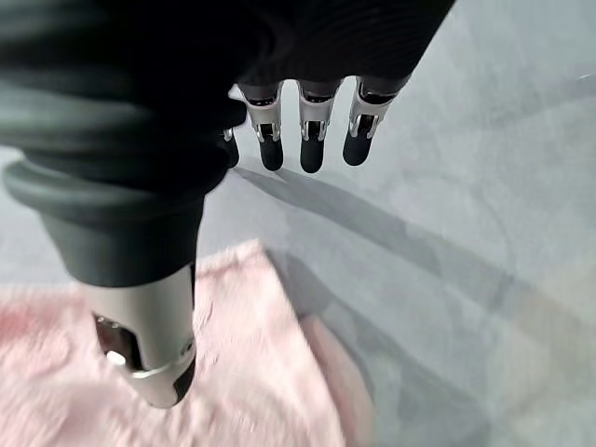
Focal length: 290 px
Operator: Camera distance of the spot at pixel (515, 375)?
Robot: Approx. 32.2 centimeters
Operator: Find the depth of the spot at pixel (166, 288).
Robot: Approx. 7.1 centimeters
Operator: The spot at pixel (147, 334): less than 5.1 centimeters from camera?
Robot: Nope
